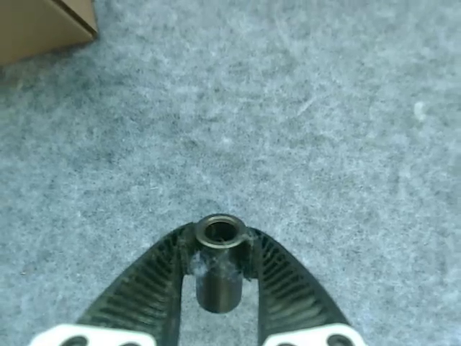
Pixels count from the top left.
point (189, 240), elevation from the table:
5.0 cm.
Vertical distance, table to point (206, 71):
0.0 cm.
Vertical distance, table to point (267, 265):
5.6 cm.
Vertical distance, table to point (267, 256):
5.2 cm.
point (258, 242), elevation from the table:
4.6 cm.
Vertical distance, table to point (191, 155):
0.0 cm.
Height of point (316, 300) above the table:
7.1 cm.
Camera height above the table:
16.2 cm.
